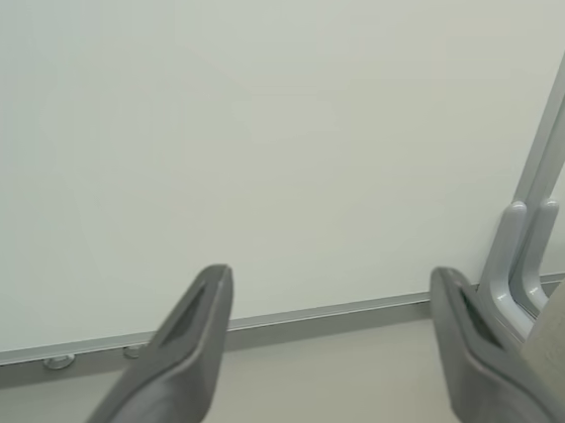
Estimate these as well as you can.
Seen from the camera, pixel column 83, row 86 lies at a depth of 49.0 centimeters.
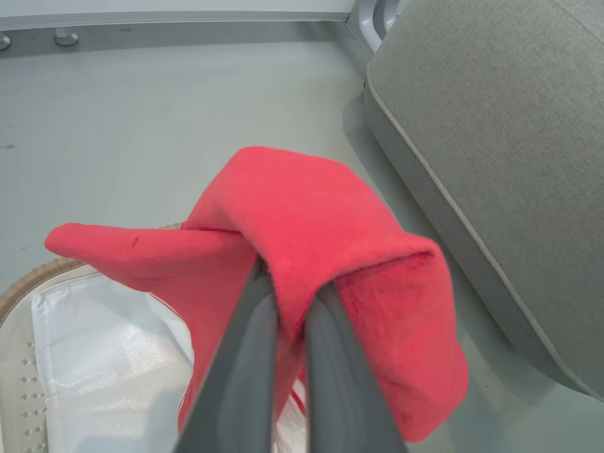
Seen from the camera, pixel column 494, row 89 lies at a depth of 34.2 centimeters.
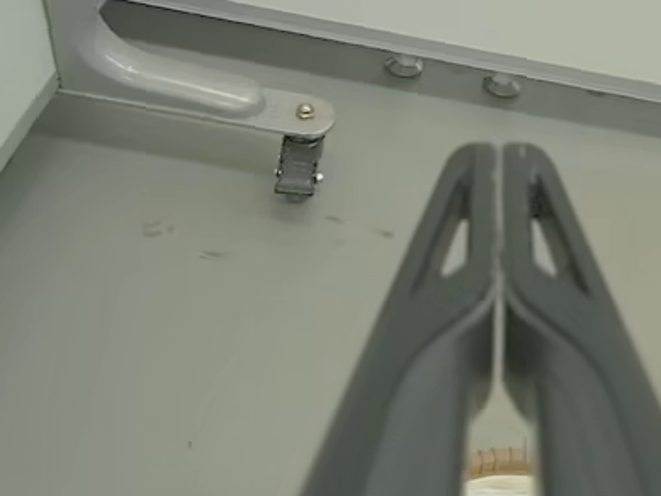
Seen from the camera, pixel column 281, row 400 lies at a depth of 59.6 centimeters.
